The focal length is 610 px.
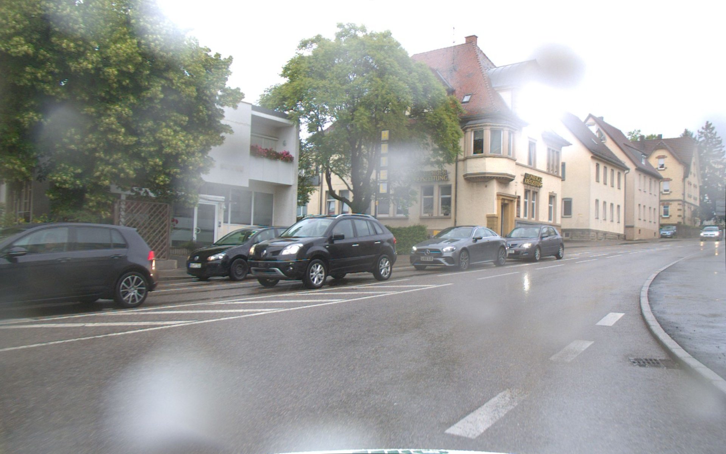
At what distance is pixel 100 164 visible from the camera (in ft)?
58.7

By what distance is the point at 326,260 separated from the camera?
1439cm

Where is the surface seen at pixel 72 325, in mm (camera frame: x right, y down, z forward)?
(-4002, 1320, 8245)

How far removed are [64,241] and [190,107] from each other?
39.7 ft

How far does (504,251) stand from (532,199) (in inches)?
848

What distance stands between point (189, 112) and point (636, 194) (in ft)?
173

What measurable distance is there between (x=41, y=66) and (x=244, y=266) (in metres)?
7.59

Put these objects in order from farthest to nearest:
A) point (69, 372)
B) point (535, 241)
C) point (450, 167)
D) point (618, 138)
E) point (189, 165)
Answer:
1. point (618, 138)
2. point (450, 167)
3. point (535, 241)
4. point (189, 165)
5. point (69, 372)

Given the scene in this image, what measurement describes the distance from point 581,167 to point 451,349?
159ft

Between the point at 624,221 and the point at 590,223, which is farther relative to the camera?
the point at 624,221

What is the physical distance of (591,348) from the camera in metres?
7.46

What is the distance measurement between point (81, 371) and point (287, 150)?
2721 centimetres

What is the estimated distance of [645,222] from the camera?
65.9m

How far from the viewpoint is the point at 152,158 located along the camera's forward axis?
18794 millimetres

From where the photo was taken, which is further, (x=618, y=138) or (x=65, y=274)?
(x=618, y=138)

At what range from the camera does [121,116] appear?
1830cm

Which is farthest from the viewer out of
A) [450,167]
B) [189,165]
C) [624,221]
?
[624,221]

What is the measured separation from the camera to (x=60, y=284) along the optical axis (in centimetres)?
973

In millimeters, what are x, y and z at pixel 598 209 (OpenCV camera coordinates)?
(20322, -1188, 54030)

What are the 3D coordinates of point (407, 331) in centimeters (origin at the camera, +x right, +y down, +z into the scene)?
(52, 140, 834)

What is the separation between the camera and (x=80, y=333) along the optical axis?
307 inches

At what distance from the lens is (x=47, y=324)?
8258 mm

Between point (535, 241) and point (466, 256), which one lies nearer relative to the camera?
point (466, 256)
